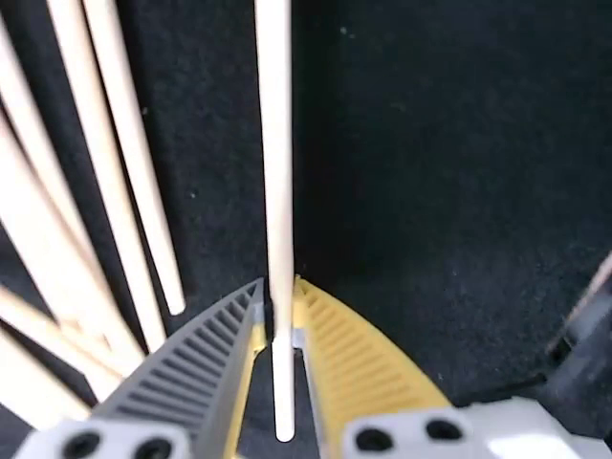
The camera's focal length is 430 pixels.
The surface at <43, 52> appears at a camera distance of 0.102 metres.
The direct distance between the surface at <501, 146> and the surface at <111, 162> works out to 0.100 metres.
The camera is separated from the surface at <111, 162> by 0.112 metres.
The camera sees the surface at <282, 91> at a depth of 0.098 metres.
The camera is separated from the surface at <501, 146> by 0.112 metres.
